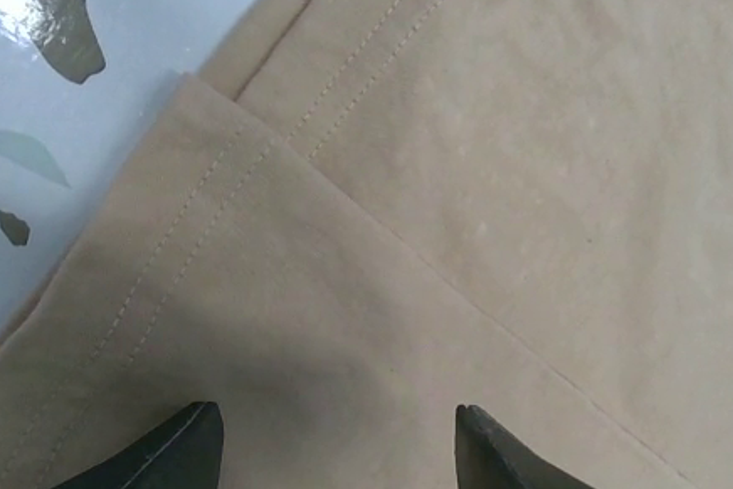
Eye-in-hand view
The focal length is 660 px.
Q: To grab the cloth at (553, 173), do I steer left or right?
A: To reach the cloth at (553, 173), the hand has to go right.
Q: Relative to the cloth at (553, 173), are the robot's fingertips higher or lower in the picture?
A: In the picture, the robot's fingertips appear lower than the cloth at (553, 173).
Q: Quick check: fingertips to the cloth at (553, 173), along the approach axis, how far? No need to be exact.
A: Only counting the approach direction, the cloth at (553, 173) is forward of the fingertip plane by 7cm.
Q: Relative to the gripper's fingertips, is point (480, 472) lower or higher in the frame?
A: Point (480, 472) is lower in the frame.
